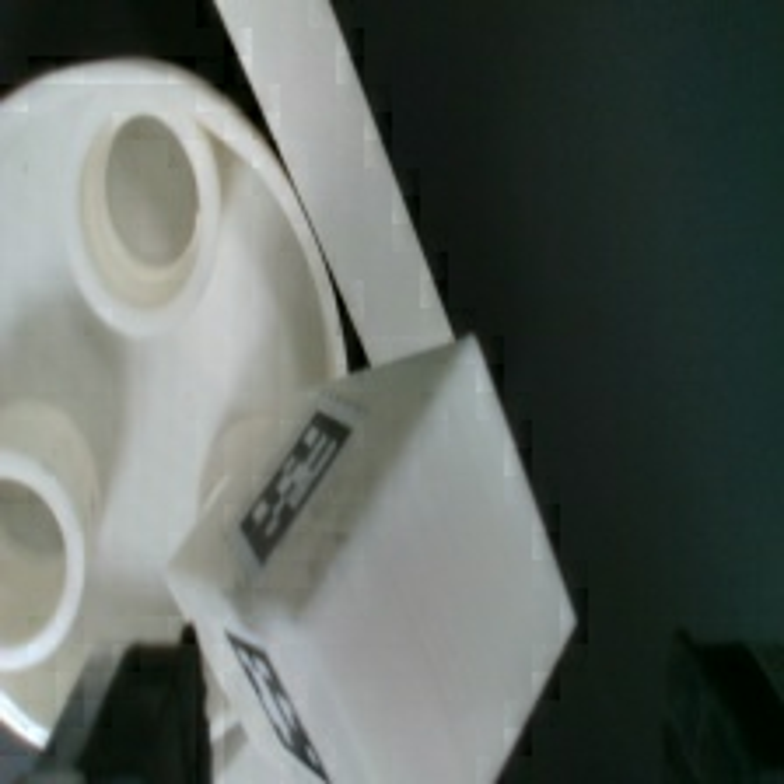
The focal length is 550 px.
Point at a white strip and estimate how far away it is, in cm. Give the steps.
Pixel: (323, 159)
Edges: (297, 186), (384, 149)
Apparent span = √((384 - 297)² + (186 - 149)²) = 95 px
Real span ≈ 2.1 cm
Depth = focal length · real span / apparent span = 550 · 2.1 / 95 = 12.2 cm
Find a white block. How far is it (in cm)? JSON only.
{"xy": [404, 561], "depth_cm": 7.7}
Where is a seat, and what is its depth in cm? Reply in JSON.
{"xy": [89, 334], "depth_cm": 14.4}
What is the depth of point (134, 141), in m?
0.14
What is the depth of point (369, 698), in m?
0.08
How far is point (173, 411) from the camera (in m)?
0.15
